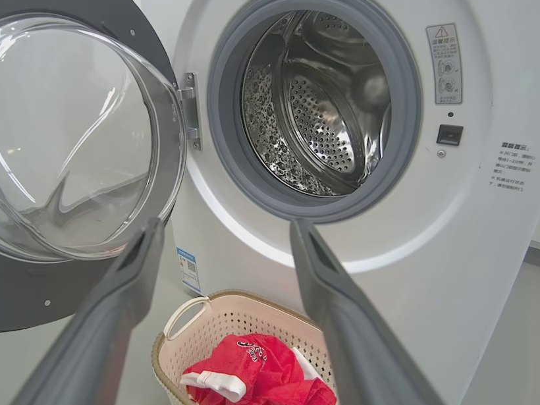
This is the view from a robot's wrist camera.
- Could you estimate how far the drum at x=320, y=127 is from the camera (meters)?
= 0.508
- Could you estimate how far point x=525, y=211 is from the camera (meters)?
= 0.374
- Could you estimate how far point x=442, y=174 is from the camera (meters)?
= 0.419
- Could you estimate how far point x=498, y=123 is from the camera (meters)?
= 0.360
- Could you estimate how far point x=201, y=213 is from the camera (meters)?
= 0.626
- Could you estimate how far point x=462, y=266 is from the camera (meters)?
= 0.427
